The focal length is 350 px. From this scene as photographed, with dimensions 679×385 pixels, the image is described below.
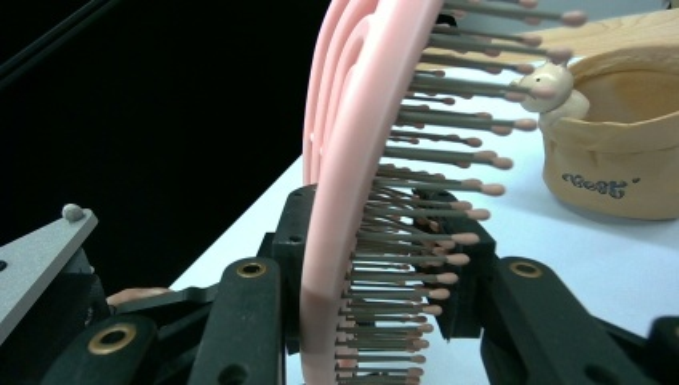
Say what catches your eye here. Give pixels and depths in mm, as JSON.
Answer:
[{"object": "pouch", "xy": [615, 169], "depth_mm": 183}]

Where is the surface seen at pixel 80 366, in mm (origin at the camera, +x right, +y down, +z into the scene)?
(-38, 26, 51)

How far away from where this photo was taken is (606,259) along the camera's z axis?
202mm

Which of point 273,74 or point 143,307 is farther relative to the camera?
point 273,74

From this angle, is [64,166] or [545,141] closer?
[545,141]

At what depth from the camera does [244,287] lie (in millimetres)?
67

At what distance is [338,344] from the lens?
0.268ft

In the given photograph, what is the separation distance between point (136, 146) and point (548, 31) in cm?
101.0

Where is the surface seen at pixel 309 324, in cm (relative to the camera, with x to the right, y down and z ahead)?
(-0.6, 2.8, 7.3)

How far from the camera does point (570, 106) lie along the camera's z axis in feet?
0.61

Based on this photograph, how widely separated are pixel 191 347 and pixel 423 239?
0.05 meters

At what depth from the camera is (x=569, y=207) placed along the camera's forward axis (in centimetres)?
23.5

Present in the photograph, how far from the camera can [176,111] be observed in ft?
3.43

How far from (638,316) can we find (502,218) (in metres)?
0.10

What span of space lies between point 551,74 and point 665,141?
0.196ft

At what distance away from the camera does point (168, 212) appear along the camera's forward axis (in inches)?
42.72

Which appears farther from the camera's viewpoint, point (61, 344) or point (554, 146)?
point (554, 146)

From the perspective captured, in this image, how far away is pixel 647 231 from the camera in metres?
0.20
